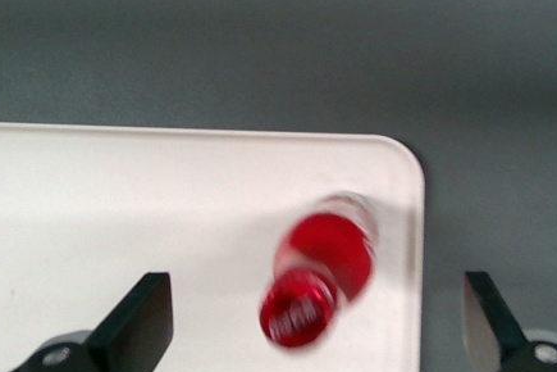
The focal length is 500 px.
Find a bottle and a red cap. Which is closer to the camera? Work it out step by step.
Bottle: pixel (324, 258), depth ≈ 22.2 cm
Red cap: pixel (298, 307), depth ≈ 18.5 cm
Depths: 18.5 < 22.2
Closer to the camera: red cap
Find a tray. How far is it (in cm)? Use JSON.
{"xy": [50, 217], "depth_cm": 37.0}
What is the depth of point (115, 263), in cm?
36.5
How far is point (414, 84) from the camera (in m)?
0.36
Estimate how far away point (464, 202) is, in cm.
35.3
